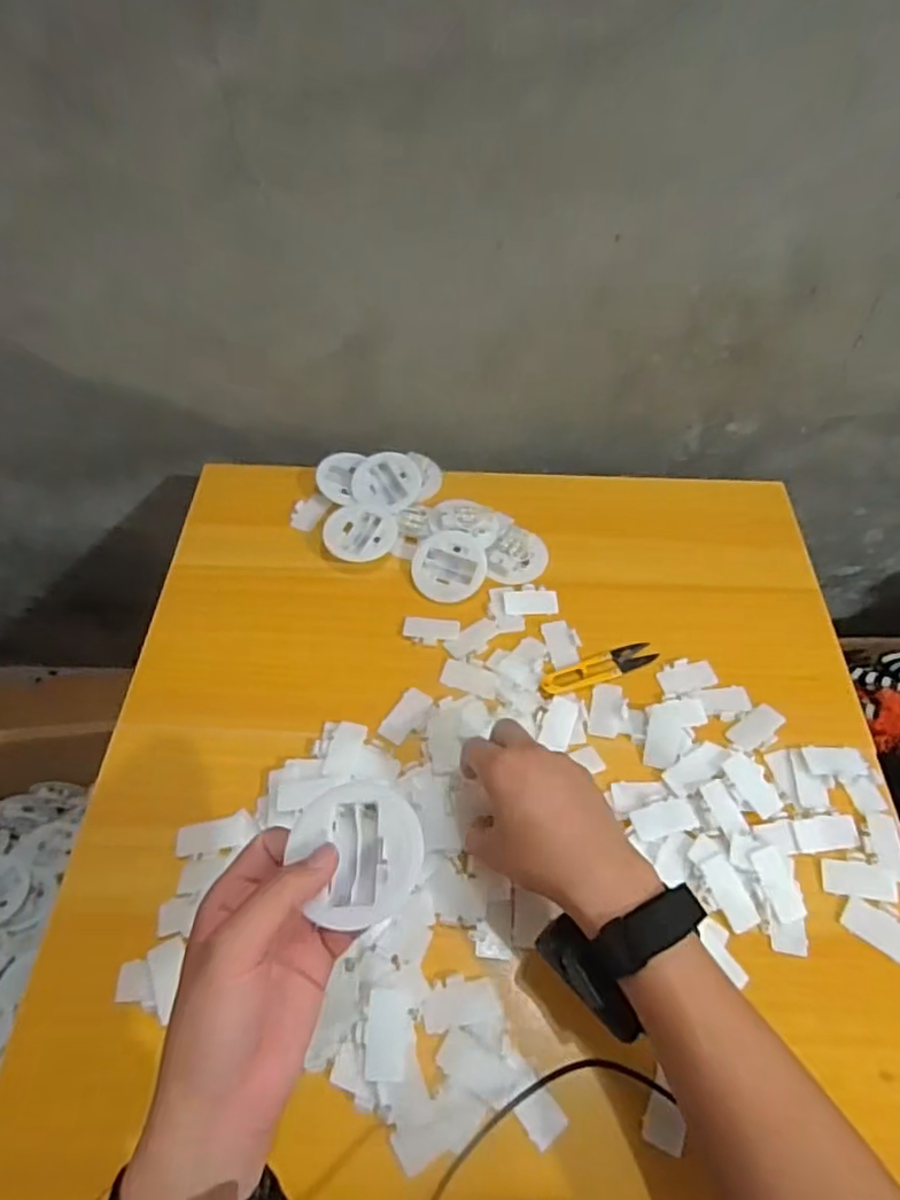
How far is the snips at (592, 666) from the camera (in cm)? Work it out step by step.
Endpoints: (540, 691), (652, 650)
Physical span ≈ 10.0 cm
Span in the image = √((652 - 540)² + (691 - 650)²) = 119 px
Focal length ≈ 700 px
Distance from the camera = focal length × physical span / span in the image = 700 × 10.0 / 119 = 58.8 cm
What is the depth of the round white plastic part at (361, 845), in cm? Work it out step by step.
Endpoints: (354, 780), (354, 933)
Physical span ≈ 7.5 cm
Span in the image = 933 - 780 = 153 px
Distance from the camera = focal length × physical span / span in the image = 700 × 7.5 / 153 = 34.3 cm
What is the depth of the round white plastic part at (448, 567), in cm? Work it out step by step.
Endpoints: (409, 567), (487, 567)
Physical span ≈ 7.1 cm
Span in the image = 487 - 409 = 78 px
Distance from the camera = focal length × physical span / span in the image = 700 × 7.1 / 78 = 63.7 cm
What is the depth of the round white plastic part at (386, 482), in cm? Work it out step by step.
Endpoints: (350, 482), (422, 482)
Physical span ≈ 7.0 cm
Span in the image = 422 - 350 = 72 px
Distance from the camera = focal length × physical span / span in the image = 700 × 7.0 / 72 = 68.1 cm
